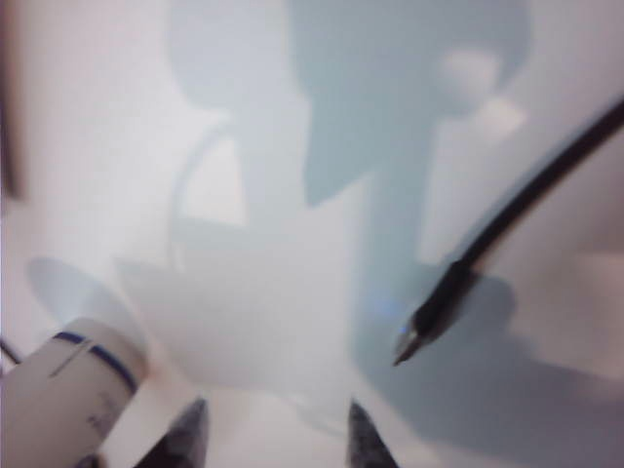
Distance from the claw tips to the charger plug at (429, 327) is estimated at 6 cm.
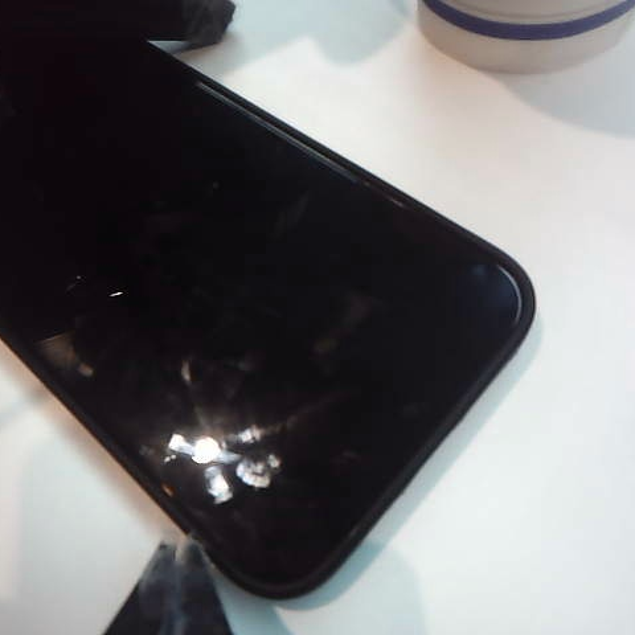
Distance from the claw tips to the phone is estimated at 5 cm.
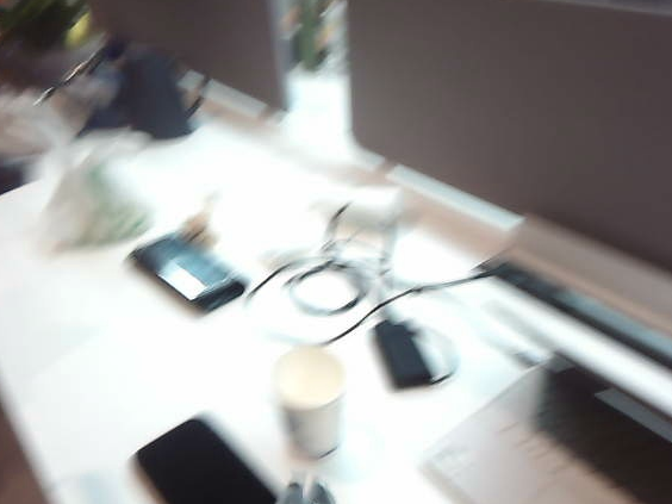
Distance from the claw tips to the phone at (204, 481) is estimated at 43 cm.
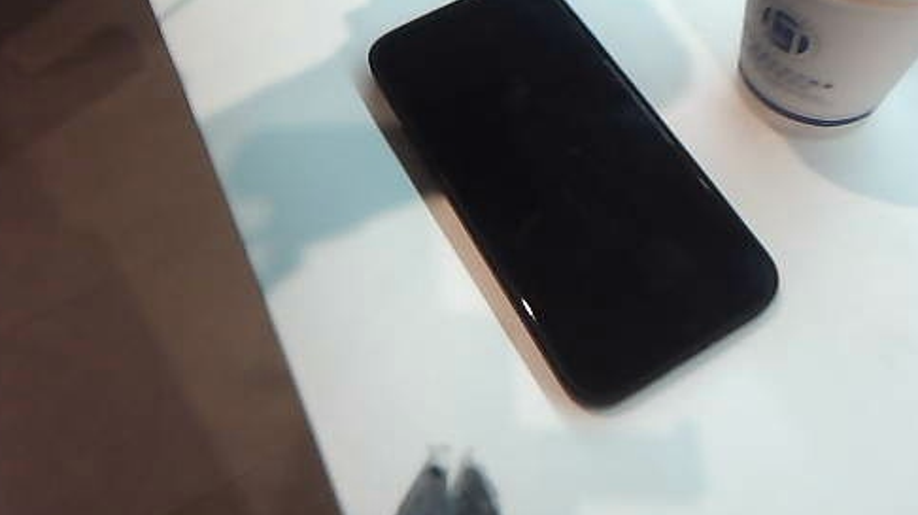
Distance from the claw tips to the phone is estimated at 21 cm.
